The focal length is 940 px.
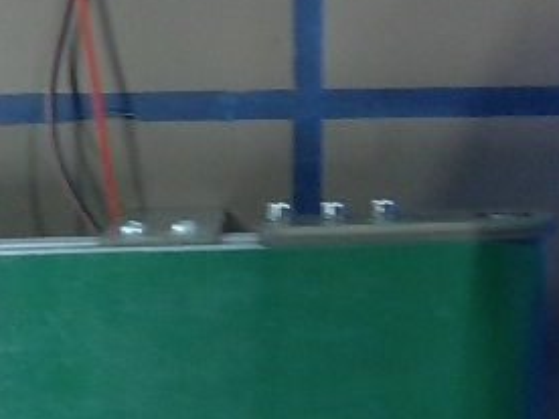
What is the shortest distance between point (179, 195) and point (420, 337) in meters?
0.106

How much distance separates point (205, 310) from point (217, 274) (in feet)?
0.036

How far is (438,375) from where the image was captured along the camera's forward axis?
0.861 ft

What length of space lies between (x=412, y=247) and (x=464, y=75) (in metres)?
0.091

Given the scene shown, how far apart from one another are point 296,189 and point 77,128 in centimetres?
7.8

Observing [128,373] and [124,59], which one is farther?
[124,59]

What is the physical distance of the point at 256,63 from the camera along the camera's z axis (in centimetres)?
32.1

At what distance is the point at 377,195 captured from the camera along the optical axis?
328mm

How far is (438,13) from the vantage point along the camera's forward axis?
322mm

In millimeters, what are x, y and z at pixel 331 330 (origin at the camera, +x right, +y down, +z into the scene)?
(14, 34, 260)

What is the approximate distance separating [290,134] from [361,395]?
0.331ft

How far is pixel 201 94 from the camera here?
322 mm

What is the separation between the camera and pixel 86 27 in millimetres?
317

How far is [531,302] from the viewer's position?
0.859ft

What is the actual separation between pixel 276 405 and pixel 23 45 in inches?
5.92

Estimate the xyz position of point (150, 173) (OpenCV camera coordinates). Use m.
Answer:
(-0.044, -0.013, 0.324)

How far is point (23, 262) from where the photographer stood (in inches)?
10.08

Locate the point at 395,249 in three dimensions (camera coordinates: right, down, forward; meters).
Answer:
(0.031, 0.011, 0.257)

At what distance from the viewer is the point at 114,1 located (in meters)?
0.317
